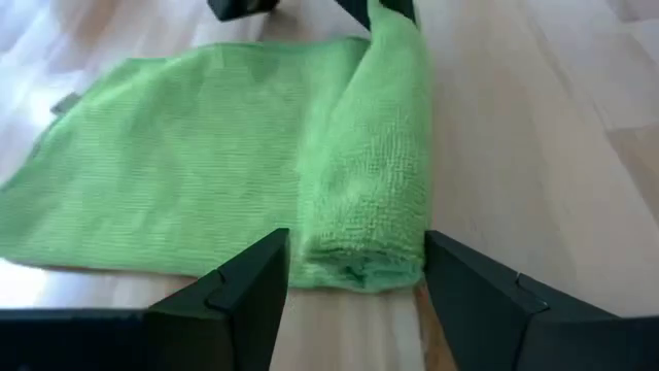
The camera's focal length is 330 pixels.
**Find the distance between the surface at (247,113) and the surface at (556,54). (in cm) Reply in plain English.**
About 17.0 centimetres apart.

**What's the distance from my viewpoint to the surface at (444,141)? (in cm) Reply in plain English.**
Close to 15.9 centimetres.

**Can you tell if the surface at (490,233) is closer to the camera than the surface at (247,113)? (Y/N)**
Y

